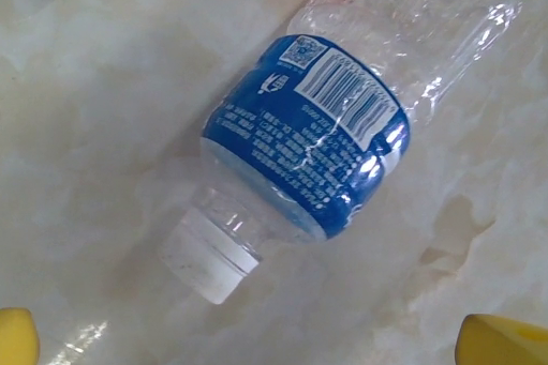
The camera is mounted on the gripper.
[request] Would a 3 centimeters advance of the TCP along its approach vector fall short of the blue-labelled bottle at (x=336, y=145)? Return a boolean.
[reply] true
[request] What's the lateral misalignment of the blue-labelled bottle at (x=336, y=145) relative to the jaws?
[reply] 2.6 centimeters to the right
